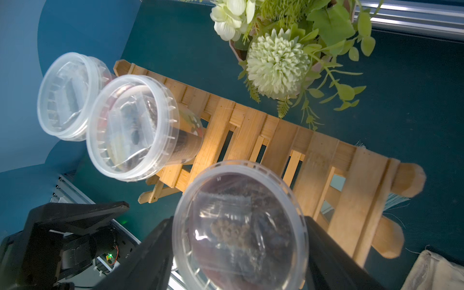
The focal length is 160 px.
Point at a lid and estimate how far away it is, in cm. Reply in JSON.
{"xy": [240, 246], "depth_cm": 8.0}
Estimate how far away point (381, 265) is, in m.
0.324
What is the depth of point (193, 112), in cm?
17.1
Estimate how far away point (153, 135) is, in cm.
10.5
